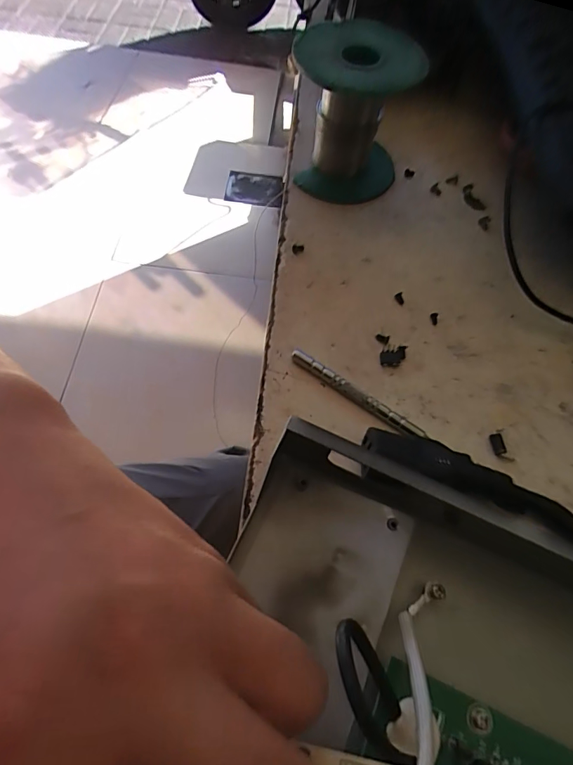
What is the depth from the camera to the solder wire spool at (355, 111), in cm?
24.8
